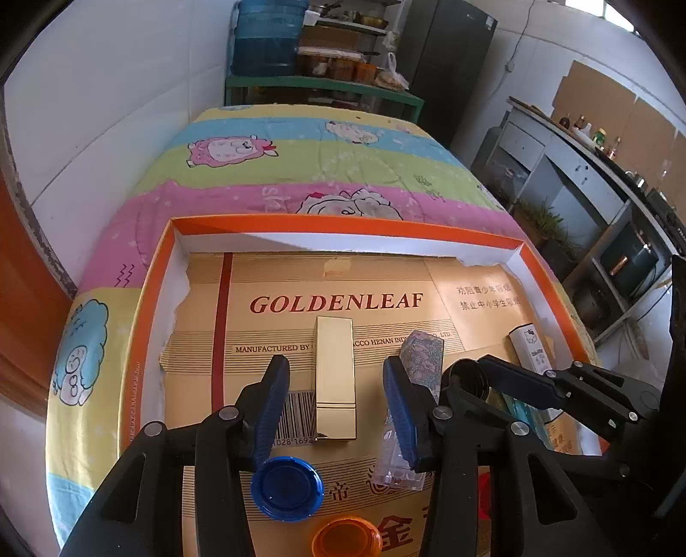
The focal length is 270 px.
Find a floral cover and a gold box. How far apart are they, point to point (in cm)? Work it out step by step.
Floral cover: pixel (424, 360), depth: about 12.4 cm
Gold box: pixel (335, 377), depth: about 11.3 cm
Gap in the image plane: about 4.4 cm
Depth gap = 12.4 - 11.3 = 1.1 cm
Distance = sqrt(gap in the image plane^2 + depth gap^2) = sqrt(4.4^2 + 1.1^2) = 4.5 cm
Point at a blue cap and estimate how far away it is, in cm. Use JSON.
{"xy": [286, 487], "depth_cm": 8.9}
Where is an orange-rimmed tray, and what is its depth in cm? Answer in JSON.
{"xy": [343, 224], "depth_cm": 17.0}
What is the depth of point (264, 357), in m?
0.131
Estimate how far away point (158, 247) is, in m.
0.123
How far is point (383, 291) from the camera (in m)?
0.176
